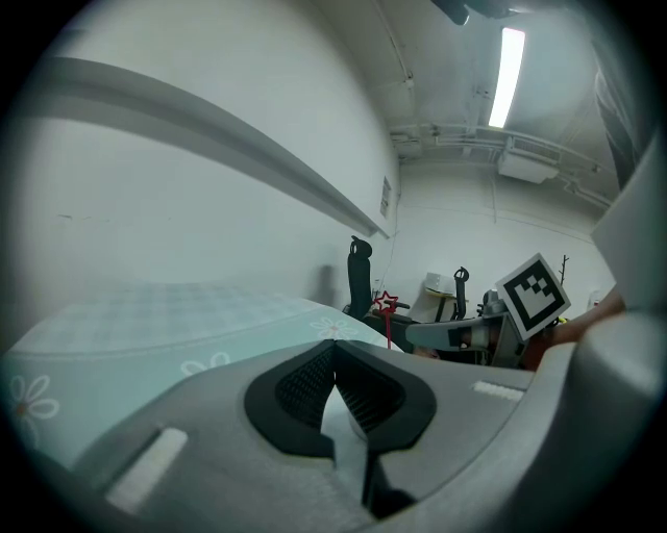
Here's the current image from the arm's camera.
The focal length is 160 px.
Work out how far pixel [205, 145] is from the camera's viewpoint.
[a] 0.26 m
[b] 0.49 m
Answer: b
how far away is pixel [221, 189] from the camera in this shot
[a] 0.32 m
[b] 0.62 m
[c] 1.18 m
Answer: b
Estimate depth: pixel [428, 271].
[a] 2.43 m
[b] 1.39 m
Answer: a
